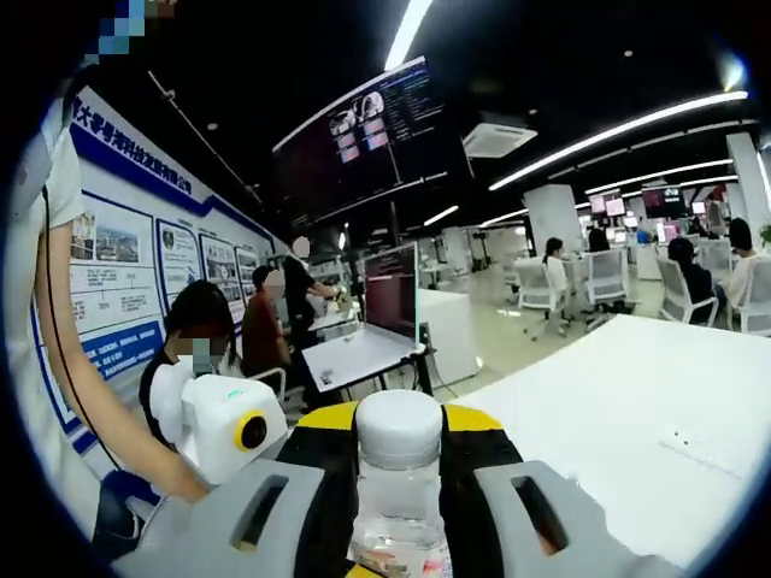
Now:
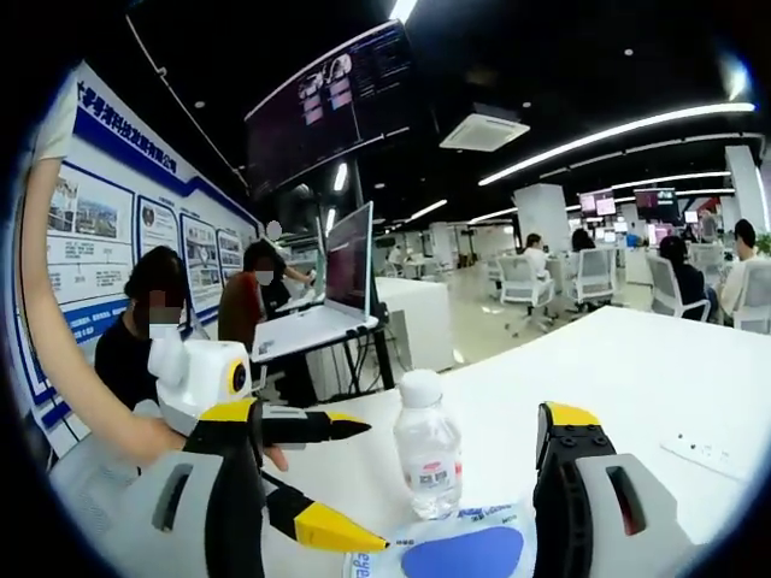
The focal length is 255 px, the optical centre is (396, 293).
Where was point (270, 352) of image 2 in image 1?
[334, 382]
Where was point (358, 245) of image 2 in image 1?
[403, 280]
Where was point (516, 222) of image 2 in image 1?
[527, 223]
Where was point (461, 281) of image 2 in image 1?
[477, 285]
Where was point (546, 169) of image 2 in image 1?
[554, 170]
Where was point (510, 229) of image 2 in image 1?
[521, 230]
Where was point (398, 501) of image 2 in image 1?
hidden
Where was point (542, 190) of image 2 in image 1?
[552, 191]
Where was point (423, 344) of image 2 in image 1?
[448, 354]
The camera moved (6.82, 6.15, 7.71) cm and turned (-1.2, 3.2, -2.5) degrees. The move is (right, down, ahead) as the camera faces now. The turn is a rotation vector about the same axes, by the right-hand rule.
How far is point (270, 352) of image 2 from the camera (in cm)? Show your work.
Match in image 1: (334, 382)
Lens distortion: too large to triangulate
Estimated depth ≈ 42.5 cm
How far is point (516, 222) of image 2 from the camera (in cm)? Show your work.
Match in image 1: (527, 223)
Lens distortion: too large to triangulate
Estimated depth ≈ 503.8 cm
